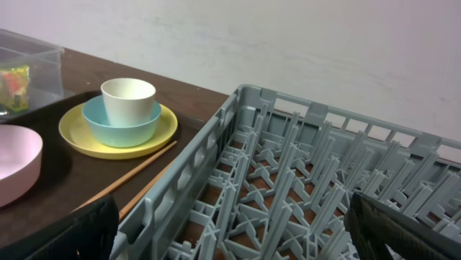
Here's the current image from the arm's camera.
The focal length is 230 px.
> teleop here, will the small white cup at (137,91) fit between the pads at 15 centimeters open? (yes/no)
yes
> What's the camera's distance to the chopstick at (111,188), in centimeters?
roughly 29.5 centimeters
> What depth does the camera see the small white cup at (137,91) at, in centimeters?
roughly 37.3 centimeters
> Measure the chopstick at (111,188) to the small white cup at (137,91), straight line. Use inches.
roughly 6.1 inches
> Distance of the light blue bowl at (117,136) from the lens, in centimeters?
roughly 34.5 centimeters
